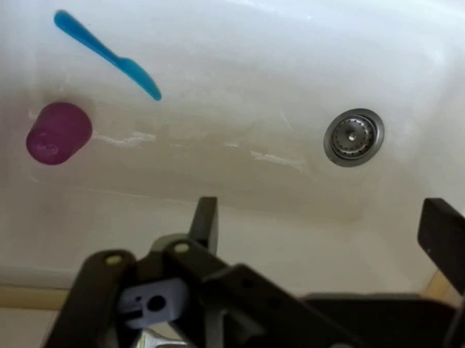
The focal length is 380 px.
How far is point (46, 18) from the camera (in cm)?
50.4
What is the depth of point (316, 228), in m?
0.73
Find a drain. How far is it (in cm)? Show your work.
Location: (353, 137)
Edge pixels: (331, 160), (377, 114)
Span in the image = √((377 − 331)² + (160 − 114)²) = 65 px
Actual span ≈ 11.2 cm
Depth = focal length × actual span ÷ span in the image = 380 × 11.2 ÷ 65 = 65.5 cm
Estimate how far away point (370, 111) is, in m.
0.65
